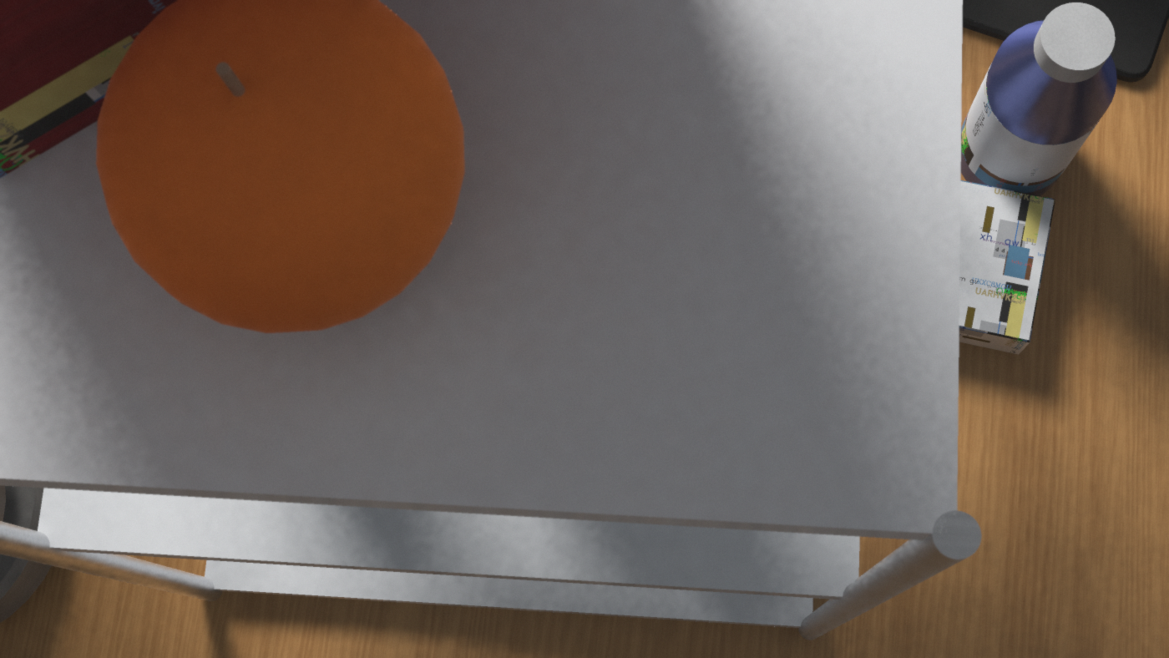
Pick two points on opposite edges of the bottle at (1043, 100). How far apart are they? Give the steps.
Real size ≈ 5.2 cm
Edges: (986, 72), (1095, 126)
Apparent size = √((1095 - 986)² + (126 - 72)²) = 122 px
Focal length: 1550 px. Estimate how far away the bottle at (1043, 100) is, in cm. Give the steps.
Depth = focal length × real size / apparent size = 1550 × 5.2 / 122 = 66.1 cm
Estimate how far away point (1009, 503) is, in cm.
72.8
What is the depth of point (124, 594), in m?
0.744
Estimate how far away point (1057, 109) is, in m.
0.660
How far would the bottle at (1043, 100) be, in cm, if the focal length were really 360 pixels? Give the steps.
Depth = focal length × real size / apparent size = 360 × 5.2 / 122 = 15.3 cm
